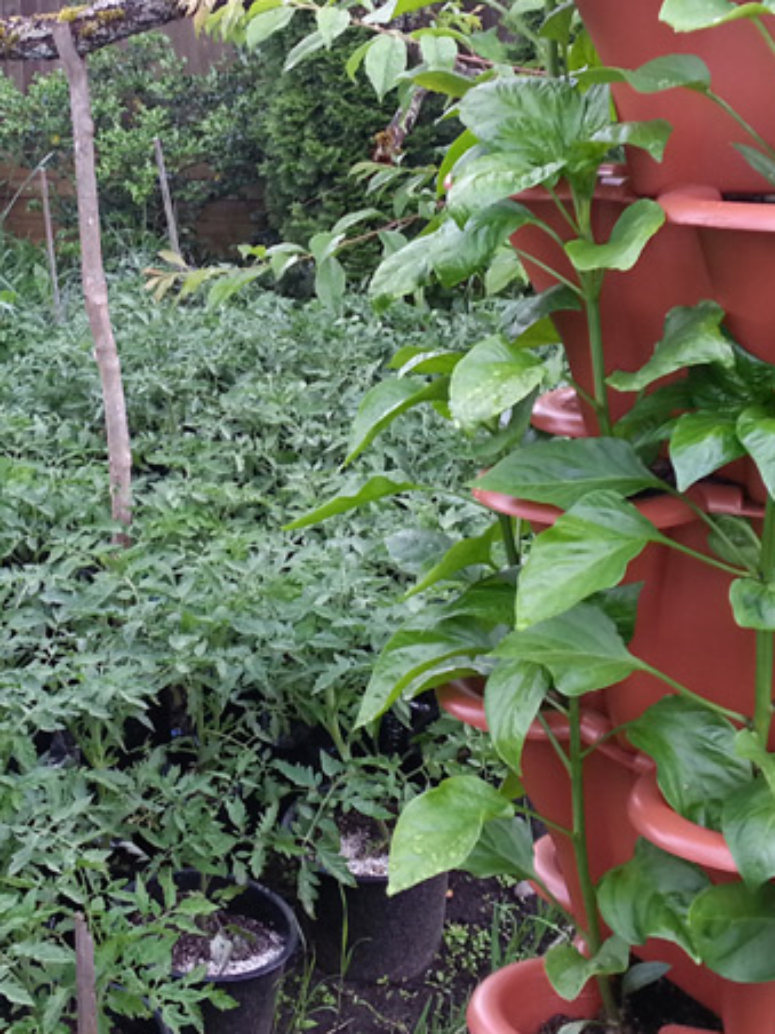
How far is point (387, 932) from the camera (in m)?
2.340
